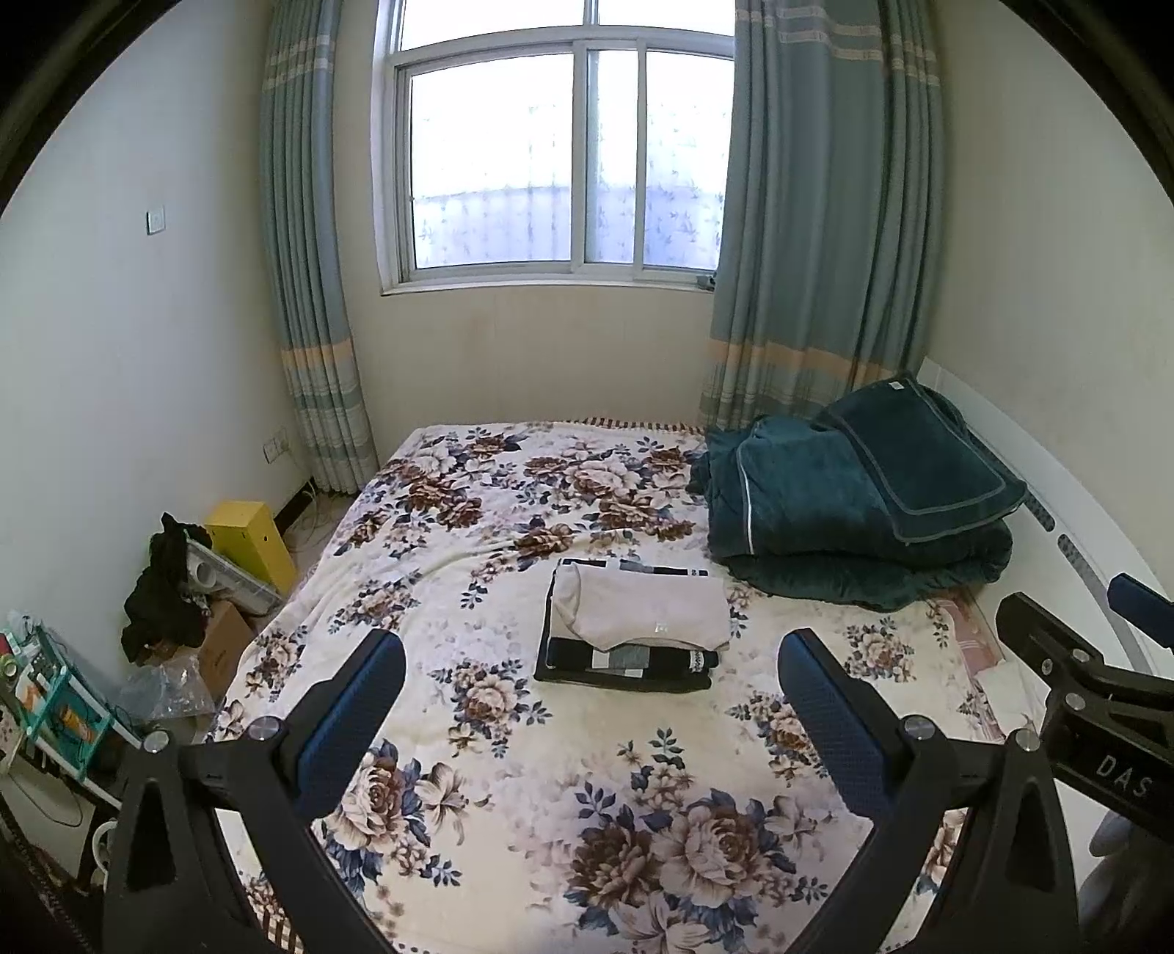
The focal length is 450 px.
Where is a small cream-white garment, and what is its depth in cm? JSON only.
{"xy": [609, 607], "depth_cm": 74.1}
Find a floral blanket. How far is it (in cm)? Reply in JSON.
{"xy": [511, 813], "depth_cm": 57.1}
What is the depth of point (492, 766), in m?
0.638
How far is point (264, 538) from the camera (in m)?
1.383
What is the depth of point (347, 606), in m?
0.894
